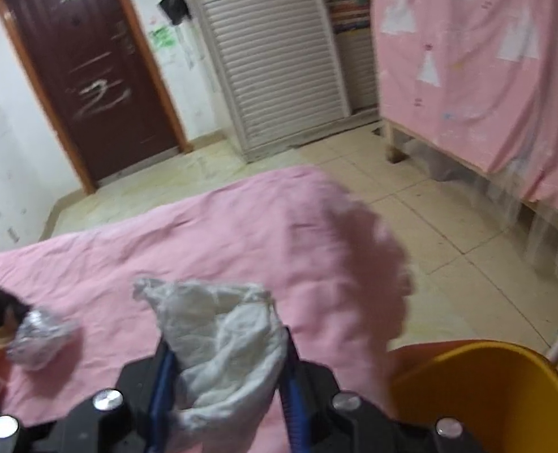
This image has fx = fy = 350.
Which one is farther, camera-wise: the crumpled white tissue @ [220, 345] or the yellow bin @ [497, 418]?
the yellow bin
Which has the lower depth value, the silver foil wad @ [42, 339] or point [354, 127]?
the silver foil wad @ [42, 339]
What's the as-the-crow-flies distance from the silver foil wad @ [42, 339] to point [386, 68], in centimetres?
approx. 168.2 cm
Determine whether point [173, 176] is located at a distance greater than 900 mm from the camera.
yes
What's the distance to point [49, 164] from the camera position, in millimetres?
approx. 2241 mm
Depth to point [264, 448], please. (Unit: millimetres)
approx. 140 mm
